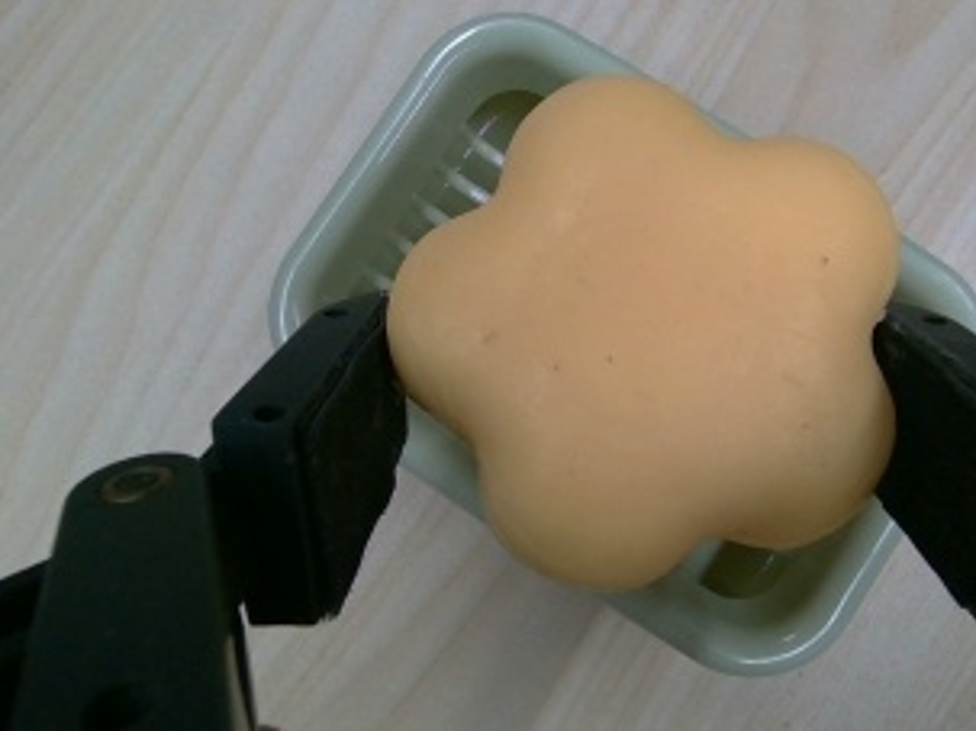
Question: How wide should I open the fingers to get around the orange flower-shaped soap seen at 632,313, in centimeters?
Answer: I'd say 5.7 centimeters.

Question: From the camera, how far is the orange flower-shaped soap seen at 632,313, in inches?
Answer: Approximately 3.2 inches.

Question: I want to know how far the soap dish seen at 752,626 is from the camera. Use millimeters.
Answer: Its depth is about 125 millimeters.

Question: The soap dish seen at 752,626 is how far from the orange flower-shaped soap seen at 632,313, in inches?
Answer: It's about 2.9 inches.

